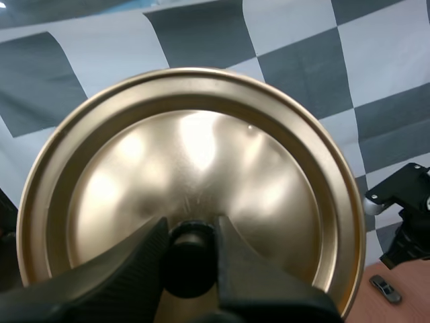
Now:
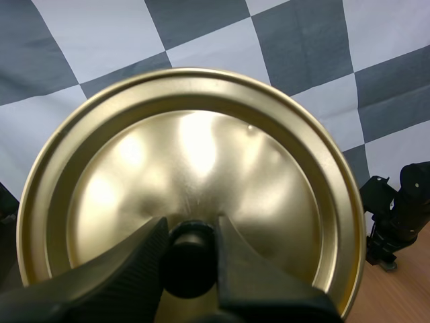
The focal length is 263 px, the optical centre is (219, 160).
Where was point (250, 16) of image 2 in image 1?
[256, 56]
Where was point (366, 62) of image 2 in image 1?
[365, 98]
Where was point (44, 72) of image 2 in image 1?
[64, 105]
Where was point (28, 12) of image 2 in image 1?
[54, 53]
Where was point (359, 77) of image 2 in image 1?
[359, 112]
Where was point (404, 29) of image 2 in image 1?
[400, 69]
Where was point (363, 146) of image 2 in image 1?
[364, 176]
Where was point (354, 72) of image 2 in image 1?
[354, 107]
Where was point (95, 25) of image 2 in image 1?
[113, 64]
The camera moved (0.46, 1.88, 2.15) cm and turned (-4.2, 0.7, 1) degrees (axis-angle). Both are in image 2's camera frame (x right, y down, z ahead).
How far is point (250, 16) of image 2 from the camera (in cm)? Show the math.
Same point in image 1: (256, 56)
Lens distortion: small
Corrected for the turn = (256, 56) rotated by (4.2, -0.7, -1) degrees = (252, 33)
Shift in y = 33 − 16 = 17 px
Pixels from centre = 33 − 160 = -127 px
Depth = (focal length × move down − pixels from centre × move ahead) / shift = (263 × 1.88 − (-127) × 2.15) / 17 = (494.44 − (-273.05)) / 17 = 767.49 / 17 = 45.1 cm
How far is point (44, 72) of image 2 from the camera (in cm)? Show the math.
Same point in image 1: (64, 105)
Lens distortion: small
Corrected for the turn = (64, 105) rotated by (4.2, -0.7, -1) degrees = (56, 87)
Shift in y = 87 − 72 = 15 px
Pixels from centre = 87 − 160 = -73 px
Depth = (focal length × move down − pixels from centre × move ahead) / shift = (263 × 1.88 − (-73) × 2.15) / 15 = (494.44 − (-156.95)) / 15 = 651.39 / 15 = 43.4 cm
